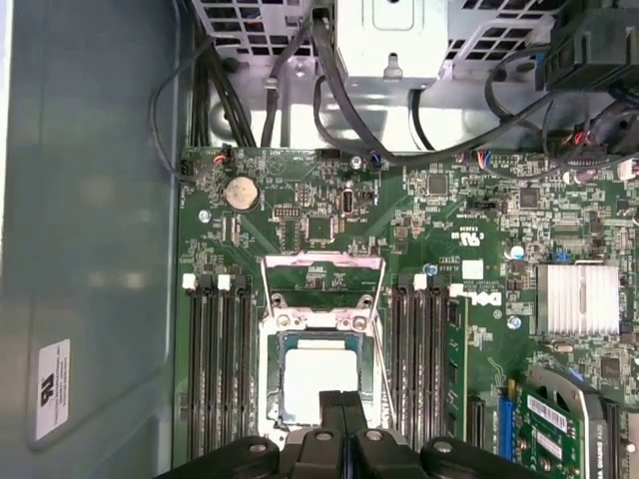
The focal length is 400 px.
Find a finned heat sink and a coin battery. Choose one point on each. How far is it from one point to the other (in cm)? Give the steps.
Finned heat sink: at (576, 297), depth ~ 23.8 cm
Coin battery: at (239, 193), depth ~ 24.3 cm
Difference across the image ~ 21.5 cm
Depth difference = 24.3 - 23.8 = 0.5 cm
Distance = sqrt(difference across the image**2 + depth difference**2) = sqrt(21.5**2 + 0.5**2) = 21.5 cm
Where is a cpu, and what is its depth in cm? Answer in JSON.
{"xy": [319, 371], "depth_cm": 23.6}
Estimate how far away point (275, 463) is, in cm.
9.6
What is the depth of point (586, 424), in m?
0.18
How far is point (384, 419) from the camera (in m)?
0.24
